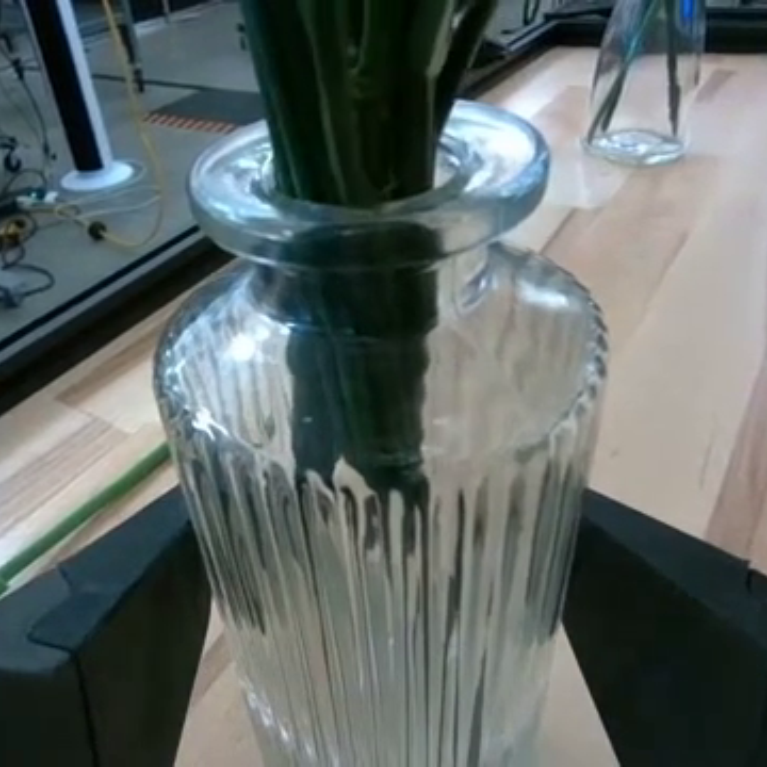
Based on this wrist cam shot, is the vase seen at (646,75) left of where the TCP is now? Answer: nope
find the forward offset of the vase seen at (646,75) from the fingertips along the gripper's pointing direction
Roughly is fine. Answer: 33 cm
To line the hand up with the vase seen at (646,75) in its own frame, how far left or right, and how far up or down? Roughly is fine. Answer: right by 17 cm; up by 9 cm
